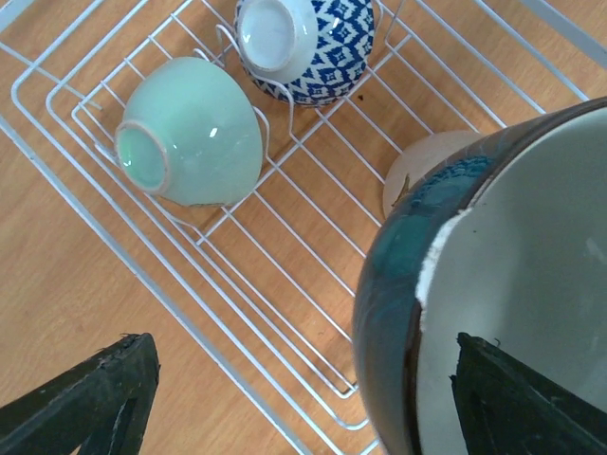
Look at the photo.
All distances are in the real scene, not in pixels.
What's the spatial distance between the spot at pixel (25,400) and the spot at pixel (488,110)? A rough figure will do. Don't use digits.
thirty-eight centimetres
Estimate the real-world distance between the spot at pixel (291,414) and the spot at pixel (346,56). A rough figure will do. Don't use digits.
thirty centimetres
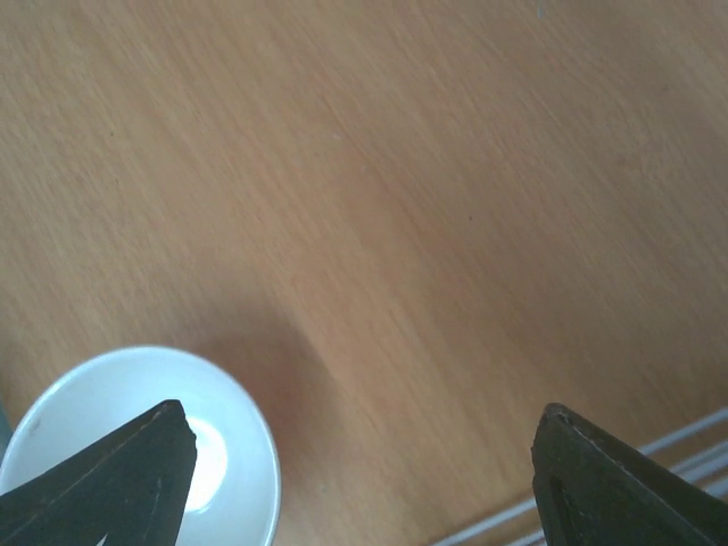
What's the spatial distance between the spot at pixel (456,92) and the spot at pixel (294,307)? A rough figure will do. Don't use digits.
sixteen centimetres
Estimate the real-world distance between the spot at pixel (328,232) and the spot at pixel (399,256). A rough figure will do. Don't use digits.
four centimetres
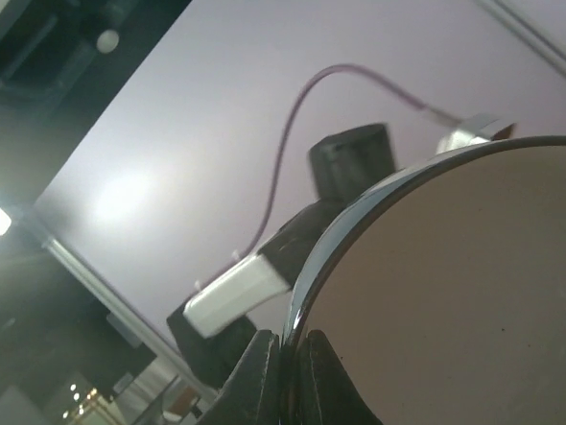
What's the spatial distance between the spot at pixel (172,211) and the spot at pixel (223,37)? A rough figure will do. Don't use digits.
forty centimetres
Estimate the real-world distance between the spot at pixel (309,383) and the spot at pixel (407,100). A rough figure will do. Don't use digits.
eighty-one centimetres
